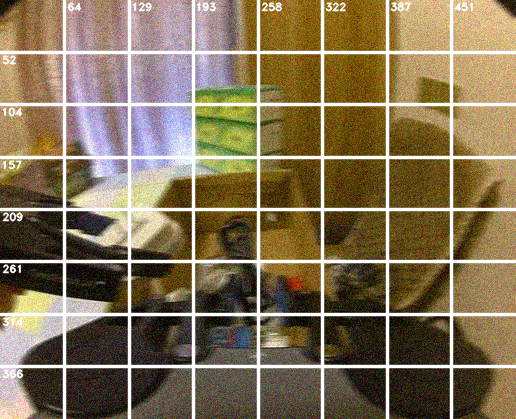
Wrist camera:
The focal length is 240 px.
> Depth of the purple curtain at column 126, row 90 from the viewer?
48.4 inches
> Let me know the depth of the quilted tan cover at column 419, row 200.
21.0 inches
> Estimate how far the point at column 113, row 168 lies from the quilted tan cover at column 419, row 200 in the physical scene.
69.8 inches
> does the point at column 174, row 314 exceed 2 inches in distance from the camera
yes
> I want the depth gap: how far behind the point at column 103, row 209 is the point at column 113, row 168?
36.1 inches
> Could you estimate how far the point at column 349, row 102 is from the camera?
26.2 inches
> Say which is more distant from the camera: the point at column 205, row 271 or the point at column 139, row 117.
the point at column 139, row 117
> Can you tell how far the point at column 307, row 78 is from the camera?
24.3 inches
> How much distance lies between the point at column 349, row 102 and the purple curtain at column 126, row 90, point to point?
53.3 inches
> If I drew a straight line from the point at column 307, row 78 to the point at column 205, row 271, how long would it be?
24.3 inches
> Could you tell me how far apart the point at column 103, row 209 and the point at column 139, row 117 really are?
42.6 inches
